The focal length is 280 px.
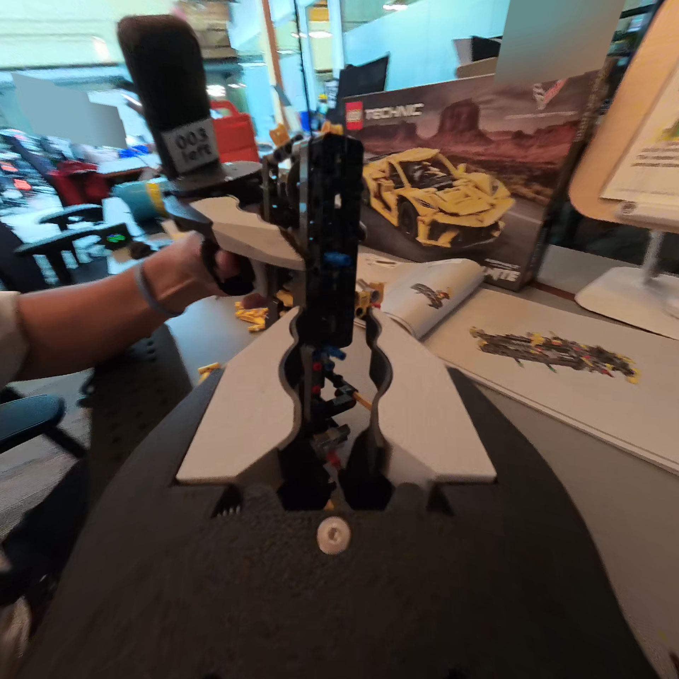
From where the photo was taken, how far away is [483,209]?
42.1 centimetres

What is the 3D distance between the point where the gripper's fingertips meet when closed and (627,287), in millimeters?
500

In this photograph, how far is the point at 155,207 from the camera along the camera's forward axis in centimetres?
99.9

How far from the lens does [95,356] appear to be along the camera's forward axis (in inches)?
13.93

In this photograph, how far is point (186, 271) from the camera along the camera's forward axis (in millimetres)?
271

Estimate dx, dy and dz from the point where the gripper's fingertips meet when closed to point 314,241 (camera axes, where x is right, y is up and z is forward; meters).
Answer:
(-0.012, 0.034, -0.010)

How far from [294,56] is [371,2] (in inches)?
53.01

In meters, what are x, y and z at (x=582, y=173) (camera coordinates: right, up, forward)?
(0.297, 0.202, 0.347)

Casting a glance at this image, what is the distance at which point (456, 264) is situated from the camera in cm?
44.1

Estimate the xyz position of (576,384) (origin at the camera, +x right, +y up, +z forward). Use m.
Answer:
(0.248, -0.047, 0.297)

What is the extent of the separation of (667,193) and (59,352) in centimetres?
68.3

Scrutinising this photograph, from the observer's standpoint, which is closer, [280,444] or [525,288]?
[280,444]

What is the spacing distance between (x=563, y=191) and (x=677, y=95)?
110mm

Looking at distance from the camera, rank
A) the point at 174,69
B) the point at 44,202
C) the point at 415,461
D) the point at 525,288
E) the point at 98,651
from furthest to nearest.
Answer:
the point at 44,202 → the point at 525,288 → the point at 174,69 → the point at 415,461 → the point at 98,651

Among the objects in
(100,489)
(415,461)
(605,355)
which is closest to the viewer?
(415,461)

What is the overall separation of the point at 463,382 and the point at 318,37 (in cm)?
704.7

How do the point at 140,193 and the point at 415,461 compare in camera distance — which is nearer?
the point at 415,461

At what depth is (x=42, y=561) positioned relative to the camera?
265 millimetres

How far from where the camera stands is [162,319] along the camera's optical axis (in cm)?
34.7

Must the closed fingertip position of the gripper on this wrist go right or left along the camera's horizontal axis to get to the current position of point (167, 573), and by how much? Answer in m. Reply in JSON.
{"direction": "left", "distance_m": 0.027}

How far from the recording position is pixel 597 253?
184.2 centimetres

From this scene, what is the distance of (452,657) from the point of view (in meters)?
0.038

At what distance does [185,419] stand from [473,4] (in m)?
5.121

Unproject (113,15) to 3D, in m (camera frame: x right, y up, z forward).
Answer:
(-3.210, 4.600, 4.043)

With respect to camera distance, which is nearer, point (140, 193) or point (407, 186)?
point (407, 186)

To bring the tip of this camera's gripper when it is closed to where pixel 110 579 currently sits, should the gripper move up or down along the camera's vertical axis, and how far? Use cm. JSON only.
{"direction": "down", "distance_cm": 5.5}

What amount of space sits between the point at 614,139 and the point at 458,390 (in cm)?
43.8
